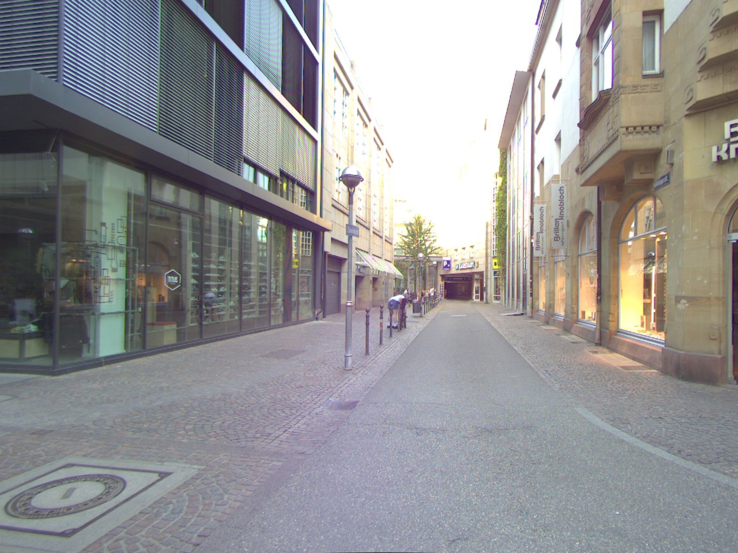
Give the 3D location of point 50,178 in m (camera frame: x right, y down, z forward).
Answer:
(-5.19, -1.53, 7.59)

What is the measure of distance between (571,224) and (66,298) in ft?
45.1

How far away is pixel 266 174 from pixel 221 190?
2.99 metres

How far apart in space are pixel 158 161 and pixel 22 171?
2.54m

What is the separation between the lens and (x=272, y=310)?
16.4m

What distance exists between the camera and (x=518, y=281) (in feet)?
87.3

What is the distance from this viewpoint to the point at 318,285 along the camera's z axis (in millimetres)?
20311

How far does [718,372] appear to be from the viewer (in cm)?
690

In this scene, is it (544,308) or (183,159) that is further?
(544,308)

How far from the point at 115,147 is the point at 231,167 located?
423 cm

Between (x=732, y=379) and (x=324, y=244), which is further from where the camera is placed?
(x=324, y=244)

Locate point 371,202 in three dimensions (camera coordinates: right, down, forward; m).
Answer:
(0.19, -5.42, 34.58)

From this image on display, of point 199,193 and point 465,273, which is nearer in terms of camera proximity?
point 199,193

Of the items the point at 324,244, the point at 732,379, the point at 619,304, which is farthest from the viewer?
the point at 324,244

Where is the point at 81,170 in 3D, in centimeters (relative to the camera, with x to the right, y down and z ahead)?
(-550, -195, 892)

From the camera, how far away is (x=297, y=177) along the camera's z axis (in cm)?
1760

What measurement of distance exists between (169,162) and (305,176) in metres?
9.20

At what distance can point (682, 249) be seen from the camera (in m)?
7.24

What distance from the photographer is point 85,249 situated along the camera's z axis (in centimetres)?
858

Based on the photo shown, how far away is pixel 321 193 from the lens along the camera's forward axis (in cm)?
2123

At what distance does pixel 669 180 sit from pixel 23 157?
39.7 feet

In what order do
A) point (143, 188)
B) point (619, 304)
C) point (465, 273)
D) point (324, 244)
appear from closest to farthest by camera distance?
point (143, 188)
point (619, 304)
point (324, 244)
point (465, 273)

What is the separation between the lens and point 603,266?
36.7ft
